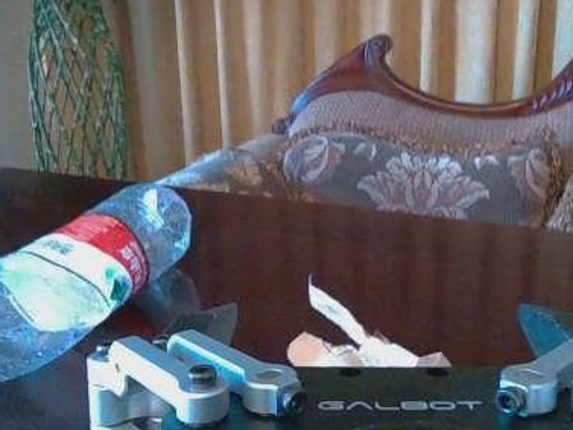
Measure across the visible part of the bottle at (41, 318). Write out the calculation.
Actual size ≈ 6.2 cm
Opposite edges: (6, 255), (61, 353)
Size in the image = sqrt((61 - 6)^2 + (353 - 255)^2) = 112 px
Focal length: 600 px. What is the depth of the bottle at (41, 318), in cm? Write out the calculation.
Distance = focal length * actual size / size in the image = 600 * 6.2 / 112 = 33.2 cm
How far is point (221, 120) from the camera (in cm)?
254.3
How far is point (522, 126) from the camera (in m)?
1.544
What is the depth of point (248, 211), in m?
0.552
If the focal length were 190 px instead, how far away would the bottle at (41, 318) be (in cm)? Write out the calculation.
Distance = focal length * actual size / size in the image = 190 * 6.2 / 112 = 10.5 cm
